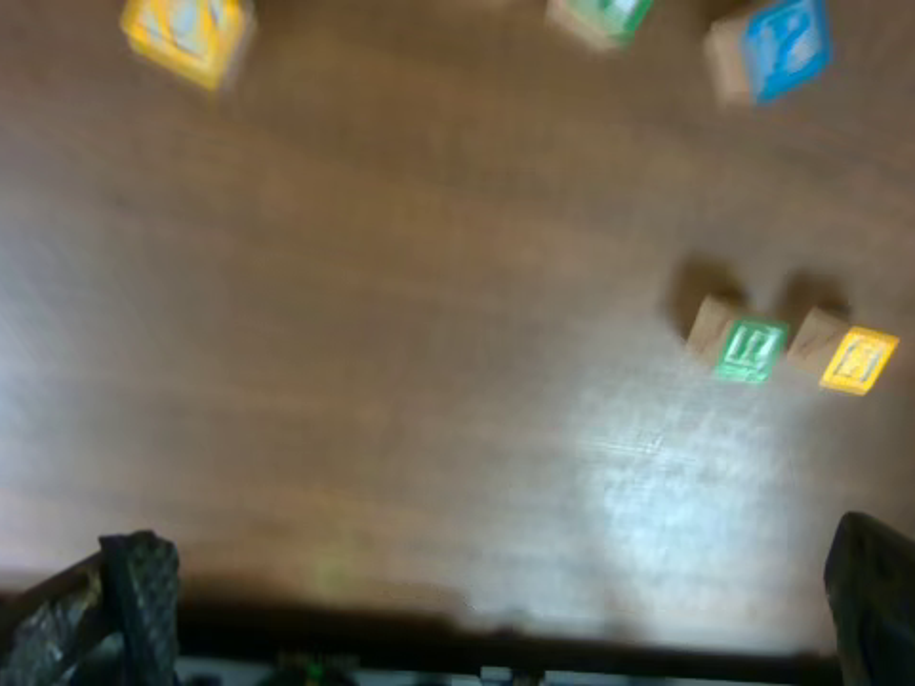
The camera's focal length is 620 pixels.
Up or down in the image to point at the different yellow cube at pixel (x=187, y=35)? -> up
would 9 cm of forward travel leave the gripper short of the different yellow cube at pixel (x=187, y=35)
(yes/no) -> yes
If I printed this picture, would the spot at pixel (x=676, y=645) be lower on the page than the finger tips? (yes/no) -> yes
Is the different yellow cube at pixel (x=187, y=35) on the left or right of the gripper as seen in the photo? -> left
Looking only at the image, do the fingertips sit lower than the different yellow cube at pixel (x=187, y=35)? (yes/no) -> yes
